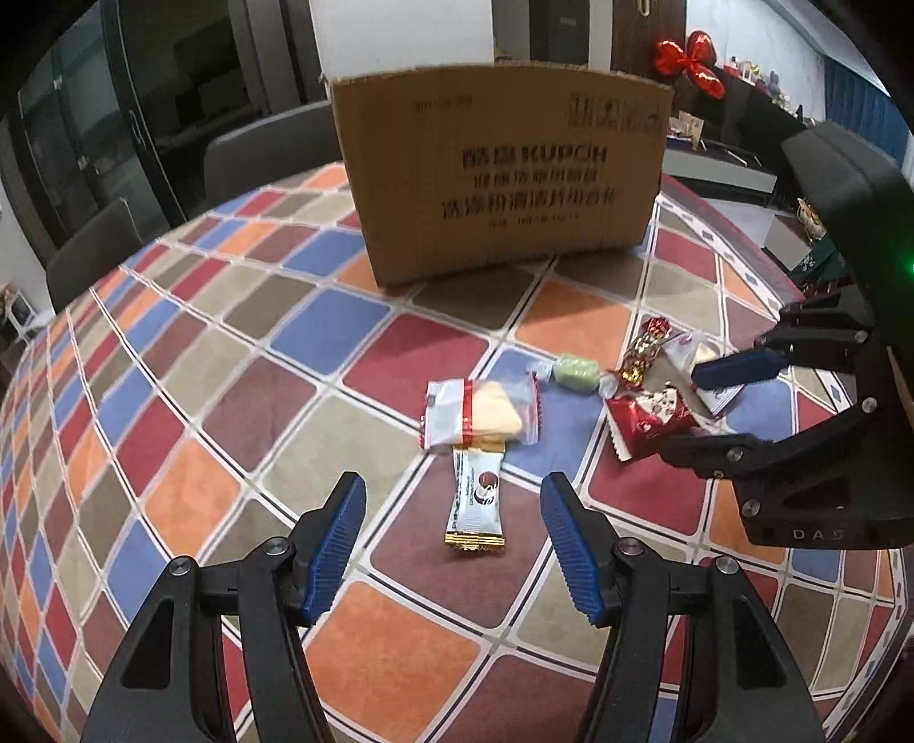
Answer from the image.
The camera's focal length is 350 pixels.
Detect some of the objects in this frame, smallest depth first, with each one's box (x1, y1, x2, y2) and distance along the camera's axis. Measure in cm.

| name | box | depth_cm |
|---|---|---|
| white gold candy packet | [444, 444, 505, 550] | 14.2 |
| red candy wrapper | [606, 387, 697, 462] | 15.7 |
| brown cardboard box | [332, 64, 672, 286] | 17.8 |
| red white snack packet | [419, 374, 540, 450] | 17.8 |
| red candy wrapper | [619, 317, 671, 390] | 18.1 |
| green wrapped candy | [552, 354, 602, 393] | 18.5 |
| black chair | [204, 101, 342, 207] | 45.1 |

